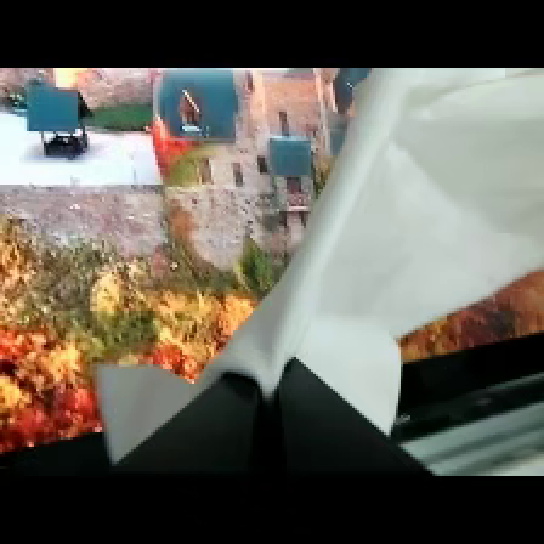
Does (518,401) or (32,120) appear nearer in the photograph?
(32,120)

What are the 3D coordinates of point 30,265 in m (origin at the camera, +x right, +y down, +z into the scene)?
(-0.133, -0.009, 0.348)

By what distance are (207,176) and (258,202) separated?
0.040m

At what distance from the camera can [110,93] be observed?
365 mm

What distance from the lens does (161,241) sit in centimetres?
37.8

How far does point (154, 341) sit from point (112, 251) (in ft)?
0.207

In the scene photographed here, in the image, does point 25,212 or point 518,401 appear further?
point 518,401

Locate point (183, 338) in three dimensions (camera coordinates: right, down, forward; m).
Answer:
(-0.046, 0.038, 0.383)

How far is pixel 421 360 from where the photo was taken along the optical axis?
0.464 meters

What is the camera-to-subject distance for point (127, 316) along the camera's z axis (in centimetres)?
37.0

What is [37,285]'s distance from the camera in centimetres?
34.9

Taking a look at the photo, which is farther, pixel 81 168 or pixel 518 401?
pixel 518 401

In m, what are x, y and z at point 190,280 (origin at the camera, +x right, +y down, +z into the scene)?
(-0.042, -0.001, 0.386)

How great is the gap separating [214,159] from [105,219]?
0.084m

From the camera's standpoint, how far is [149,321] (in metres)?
0.375

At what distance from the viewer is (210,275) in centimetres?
39.1

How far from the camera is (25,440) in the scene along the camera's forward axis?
34.7 cm

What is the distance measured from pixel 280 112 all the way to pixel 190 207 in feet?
0.314

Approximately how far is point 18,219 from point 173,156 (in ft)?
0.342

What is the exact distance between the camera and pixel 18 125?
1.132 ft

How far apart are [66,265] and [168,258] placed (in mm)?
64
